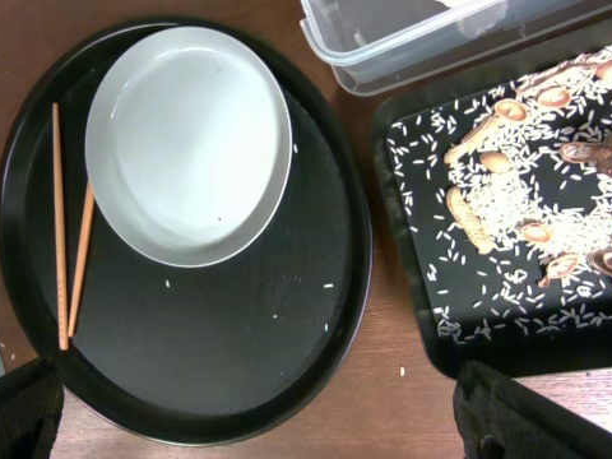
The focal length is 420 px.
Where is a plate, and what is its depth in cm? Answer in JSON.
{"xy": [188, 139], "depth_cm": 34.5}
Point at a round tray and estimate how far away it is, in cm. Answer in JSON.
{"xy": [207, 351], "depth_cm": 36.3}
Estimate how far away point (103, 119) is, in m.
0.357
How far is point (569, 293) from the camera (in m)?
0.265
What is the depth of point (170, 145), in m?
0.352
